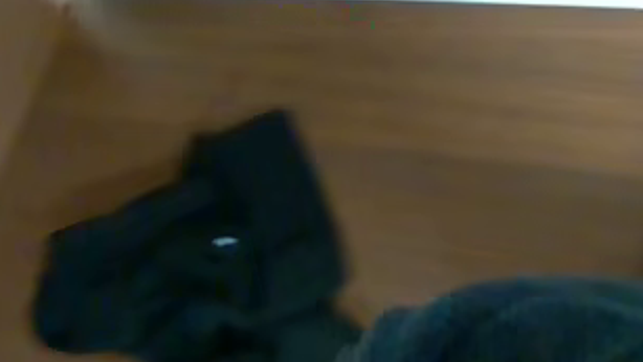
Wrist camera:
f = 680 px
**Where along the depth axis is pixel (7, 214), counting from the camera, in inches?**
27.8 in

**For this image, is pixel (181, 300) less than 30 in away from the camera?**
Yes

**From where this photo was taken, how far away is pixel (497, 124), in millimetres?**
554 mm

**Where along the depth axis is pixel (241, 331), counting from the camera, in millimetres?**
525 mm

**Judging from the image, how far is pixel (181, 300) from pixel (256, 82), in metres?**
0.229 m

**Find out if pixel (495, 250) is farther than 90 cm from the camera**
No

